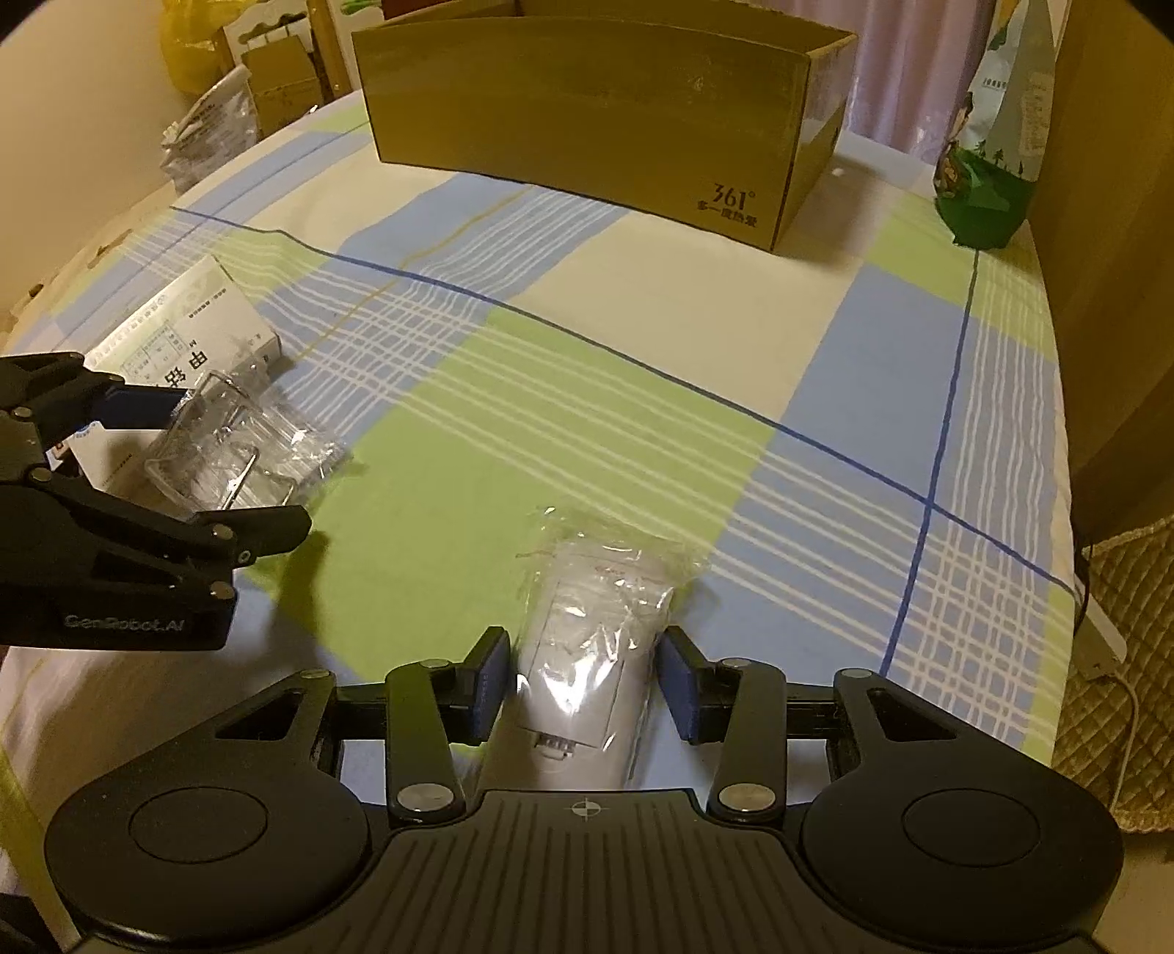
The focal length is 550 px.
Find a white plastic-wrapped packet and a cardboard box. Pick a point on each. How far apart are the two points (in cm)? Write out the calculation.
White plastic-wrapped packet: at (605, 584), depth ≈ 14.1 cm
Cardboard box: at (703, 114), depth ≈ 23.6 cm
Gap across the image ≈ 23.9 cm
Depth gap = 23.6 − 14.1 = 9.5 cm
Straight-line distance = √(gap across the image² + depth gap²) = √(23.9² + 9.5²) = 25.7 cm
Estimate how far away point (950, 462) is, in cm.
21.1
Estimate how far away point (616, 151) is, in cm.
28.3
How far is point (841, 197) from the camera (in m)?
0.338
